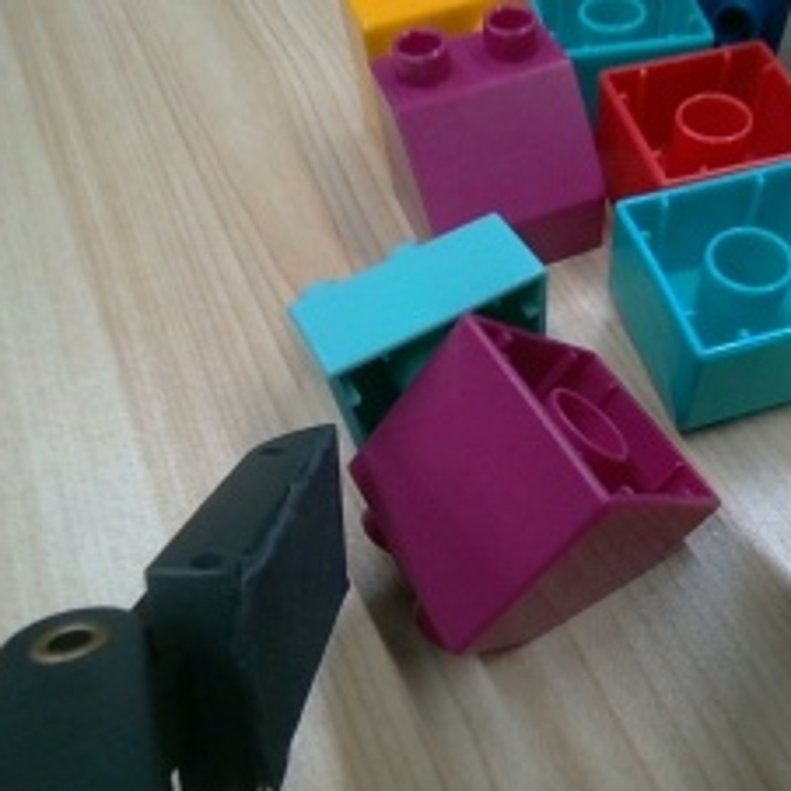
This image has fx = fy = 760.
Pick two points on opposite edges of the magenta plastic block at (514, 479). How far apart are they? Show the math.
True size ≈ 4.2 cm
Edge pixels: (403, 573), (623, 388)
Size in pixels = sqrt((623 - 403)^2 + (573 - 388)^2) = 287 px
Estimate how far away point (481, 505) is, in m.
0.092
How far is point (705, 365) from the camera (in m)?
0.104
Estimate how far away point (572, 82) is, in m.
0.129
